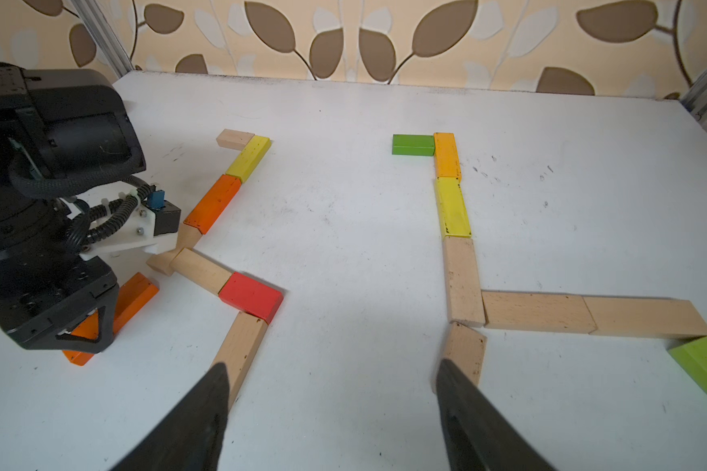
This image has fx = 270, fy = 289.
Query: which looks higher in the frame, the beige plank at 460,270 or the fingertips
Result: The beige plank at 460,270
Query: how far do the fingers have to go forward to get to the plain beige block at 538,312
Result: 5.4 inches
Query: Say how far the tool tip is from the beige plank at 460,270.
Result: 9.6 inches
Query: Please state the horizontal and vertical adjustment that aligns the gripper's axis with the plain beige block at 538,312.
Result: Right: 8.0 inches, down: 3.8 inches
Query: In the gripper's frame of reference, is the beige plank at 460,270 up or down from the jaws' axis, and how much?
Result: Down: 3.2 inches
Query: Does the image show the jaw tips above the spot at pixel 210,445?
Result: Yes
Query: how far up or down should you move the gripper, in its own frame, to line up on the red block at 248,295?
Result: Down: 4.0 inches
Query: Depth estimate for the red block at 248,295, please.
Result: 11.3 inches
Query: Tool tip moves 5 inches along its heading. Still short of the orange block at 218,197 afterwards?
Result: Yes
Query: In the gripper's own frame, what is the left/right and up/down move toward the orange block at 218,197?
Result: Left: 5.9 inches, down: 2.0 inches
